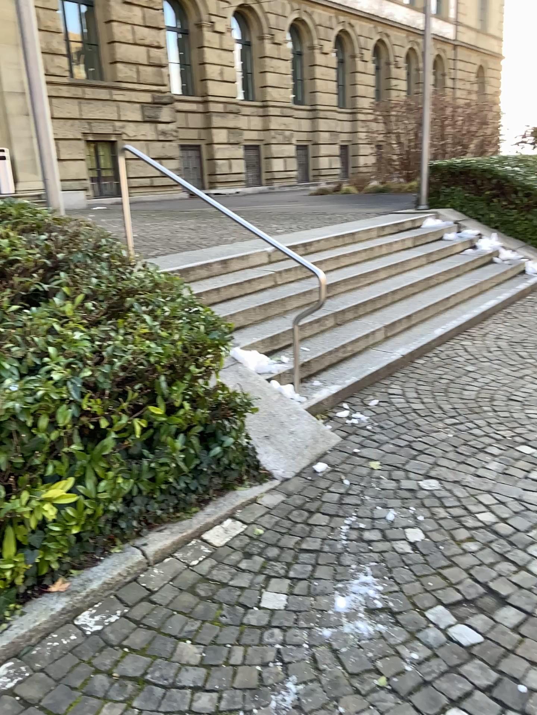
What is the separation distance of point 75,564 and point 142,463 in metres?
0.48

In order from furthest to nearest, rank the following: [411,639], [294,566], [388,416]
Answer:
[388,416], [294,566], [411,639]

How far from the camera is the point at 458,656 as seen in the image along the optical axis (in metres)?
2.00

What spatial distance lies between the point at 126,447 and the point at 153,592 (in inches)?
24.0

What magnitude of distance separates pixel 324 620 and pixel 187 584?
591 mm

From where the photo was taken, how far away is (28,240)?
323 centimetres

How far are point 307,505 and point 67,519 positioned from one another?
1.19m

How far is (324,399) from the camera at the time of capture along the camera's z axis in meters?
4.11

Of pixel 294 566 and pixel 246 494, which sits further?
pixel 246 494

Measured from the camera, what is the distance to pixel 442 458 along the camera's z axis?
3385mm

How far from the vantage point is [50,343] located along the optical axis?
2.59 meters

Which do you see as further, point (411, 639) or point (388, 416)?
point (388, 416)

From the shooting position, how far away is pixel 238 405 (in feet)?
10.1

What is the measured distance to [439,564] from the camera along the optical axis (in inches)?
97.2

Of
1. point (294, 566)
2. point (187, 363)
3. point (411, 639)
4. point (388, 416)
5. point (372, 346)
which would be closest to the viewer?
point (411, 639)

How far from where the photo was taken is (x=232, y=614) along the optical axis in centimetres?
225

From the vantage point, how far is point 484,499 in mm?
2928

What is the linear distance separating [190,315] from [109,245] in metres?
0.76

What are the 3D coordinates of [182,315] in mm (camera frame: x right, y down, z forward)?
(-443, -176, 3064)

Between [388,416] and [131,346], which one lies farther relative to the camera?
[388,416]

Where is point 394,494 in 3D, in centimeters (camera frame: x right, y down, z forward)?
(65, 74, 304)

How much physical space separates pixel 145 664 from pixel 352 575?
2.89 ft

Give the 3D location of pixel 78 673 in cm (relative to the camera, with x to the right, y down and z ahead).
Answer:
(-65, 111, 203)
